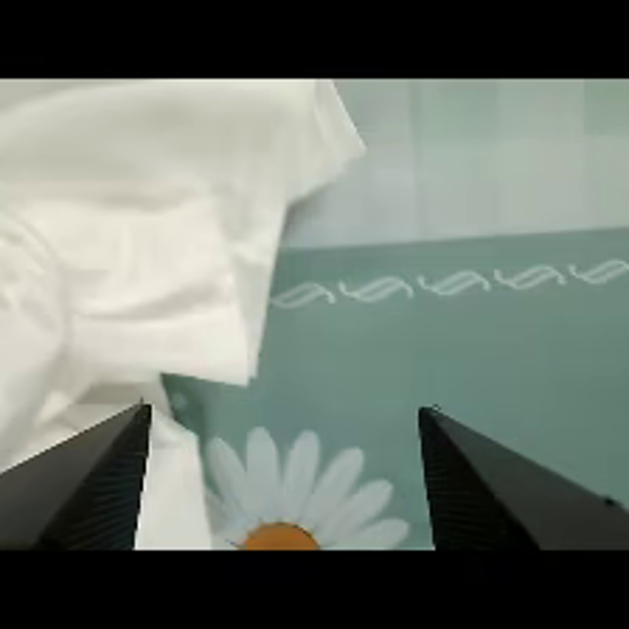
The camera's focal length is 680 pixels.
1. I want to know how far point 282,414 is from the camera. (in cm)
29.6 cm
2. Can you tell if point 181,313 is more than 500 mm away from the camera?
No
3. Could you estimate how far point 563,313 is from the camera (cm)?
30.6 cm
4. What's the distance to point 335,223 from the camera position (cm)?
29.0 cm
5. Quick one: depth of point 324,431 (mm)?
299 mm
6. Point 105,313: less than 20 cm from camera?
No
